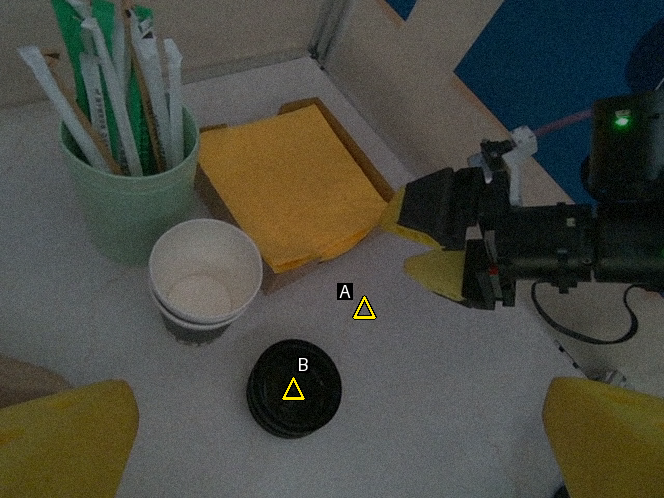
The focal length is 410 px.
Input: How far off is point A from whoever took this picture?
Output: approximately 20 inches
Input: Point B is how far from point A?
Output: approximately 6 inches
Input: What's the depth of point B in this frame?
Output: approximately 16 inches
